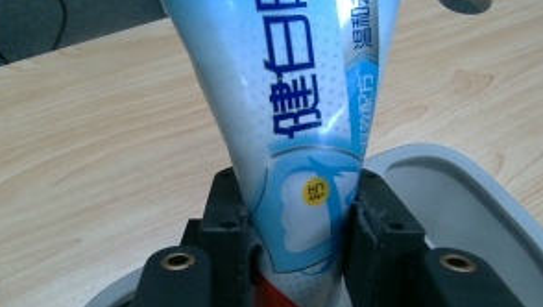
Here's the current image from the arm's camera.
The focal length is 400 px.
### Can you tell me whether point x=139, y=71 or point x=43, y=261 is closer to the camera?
Going with point x=43, y=261.

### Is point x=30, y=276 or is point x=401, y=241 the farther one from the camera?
Point x=30, y=276, by depth.

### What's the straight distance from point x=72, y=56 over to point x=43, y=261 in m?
0.176 m

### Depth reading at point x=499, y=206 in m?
The depth is 0.138 m.

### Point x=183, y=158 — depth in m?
0.278 m.

